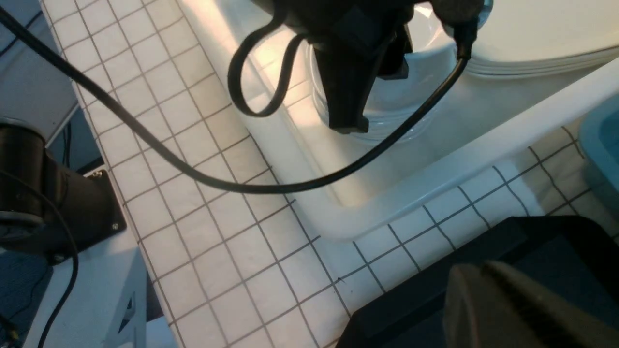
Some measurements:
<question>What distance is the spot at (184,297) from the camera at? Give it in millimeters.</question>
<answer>448 millimeters</answer>
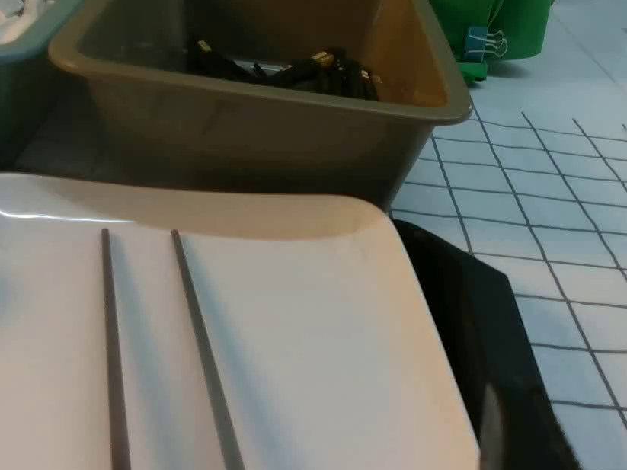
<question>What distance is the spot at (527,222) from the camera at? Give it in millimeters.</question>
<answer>466 millimeters</answer>
